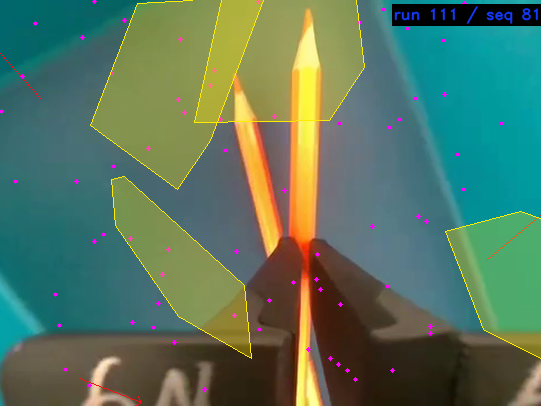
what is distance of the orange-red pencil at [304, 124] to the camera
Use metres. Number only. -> 0.098
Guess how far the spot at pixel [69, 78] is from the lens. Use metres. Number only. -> 0.117
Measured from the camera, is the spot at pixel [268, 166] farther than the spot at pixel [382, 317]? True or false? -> true
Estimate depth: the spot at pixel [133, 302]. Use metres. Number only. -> 0.140
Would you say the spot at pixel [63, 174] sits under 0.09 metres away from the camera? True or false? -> false
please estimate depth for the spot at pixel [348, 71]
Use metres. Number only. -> 0.131
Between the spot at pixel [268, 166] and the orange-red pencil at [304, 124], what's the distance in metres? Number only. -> 0.039
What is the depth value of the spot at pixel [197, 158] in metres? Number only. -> 0.131
